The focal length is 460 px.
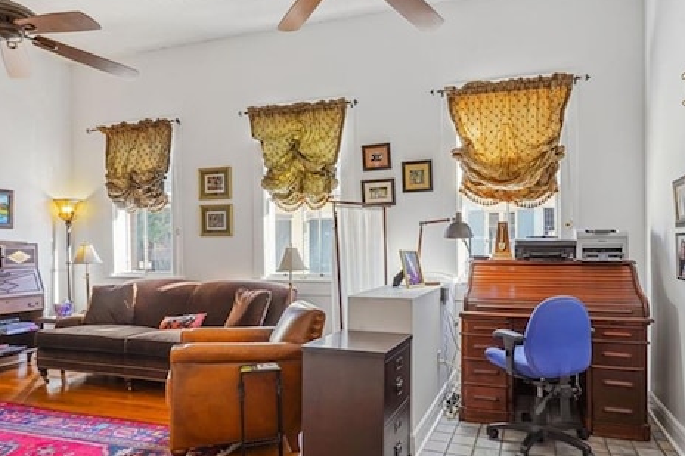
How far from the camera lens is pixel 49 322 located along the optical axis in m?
5.10

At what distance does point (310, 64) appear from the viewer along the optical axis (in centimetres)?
496

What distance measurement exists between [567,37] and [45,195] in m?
6.12

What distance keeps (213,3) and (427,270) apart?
3.25m

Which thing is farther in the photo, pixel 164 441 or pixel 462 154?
pixel 462 154

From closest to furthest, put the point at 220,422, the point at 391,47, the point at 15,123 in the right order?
the point at 220,422
the point at 391,47
the point at 15,123

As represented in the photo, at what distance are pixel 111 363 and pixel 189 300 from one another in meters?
0.92

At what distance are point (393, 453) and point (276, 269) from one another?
10.0ft

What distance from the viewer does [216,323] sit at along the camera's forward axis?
4650 mm

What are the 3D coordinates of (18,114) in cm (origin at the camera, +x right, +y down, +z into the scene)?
(-373, -130, 578)

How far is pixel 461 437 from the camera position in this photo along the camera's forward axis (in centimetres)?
292

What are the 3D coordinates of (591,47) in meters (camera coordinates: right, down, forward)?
(2.15, -1.54, 3.84)

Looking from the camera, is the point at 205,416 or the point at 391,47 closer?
the point at 205,416

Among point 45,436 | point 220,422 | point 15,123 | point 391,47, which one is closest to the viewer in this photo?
point 220,422

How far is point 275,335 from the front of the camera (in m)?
2.99

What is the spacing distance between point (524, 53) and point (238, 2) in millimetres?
2701

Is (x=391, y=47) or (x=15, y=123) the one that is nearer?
(x=391, y=47)

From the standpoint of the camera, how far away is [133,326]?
4851 mm

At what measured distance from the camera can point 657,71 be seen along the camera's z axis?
3.29 metres

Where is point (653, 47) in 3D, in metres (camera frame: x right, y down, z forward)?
(2.41, -1.39, 3.41)

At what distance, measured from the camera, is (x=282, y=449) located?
2643mm

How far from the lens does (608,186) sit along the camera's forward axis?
147 inches

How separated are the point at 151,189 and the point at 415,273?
3.59 meters
